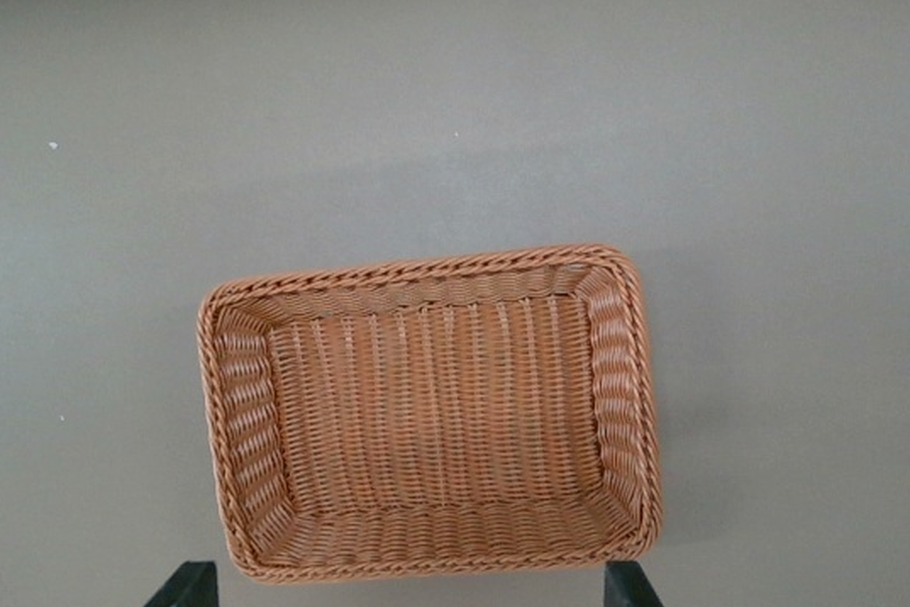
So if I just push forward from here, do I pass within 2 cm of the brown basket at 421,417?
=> no
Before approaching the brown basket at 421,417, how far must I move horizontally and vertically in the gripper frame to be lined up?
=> left 1.8 cm / down 4.7 cm
